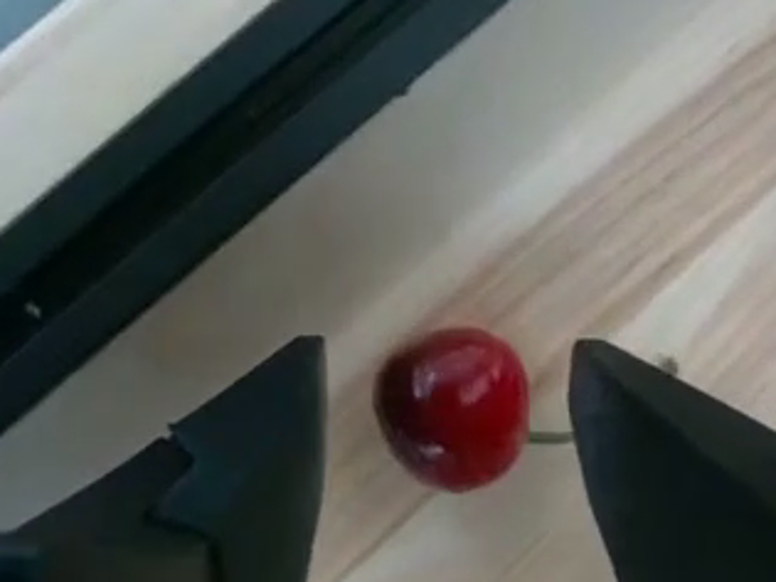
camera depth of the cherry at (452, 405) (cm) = 12
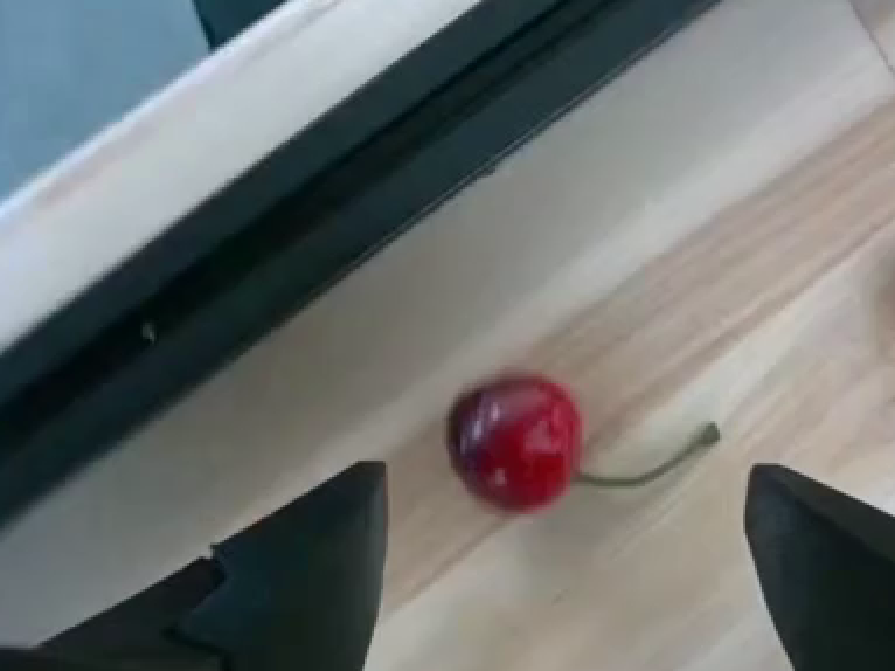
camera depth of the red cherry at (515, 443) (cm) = 13
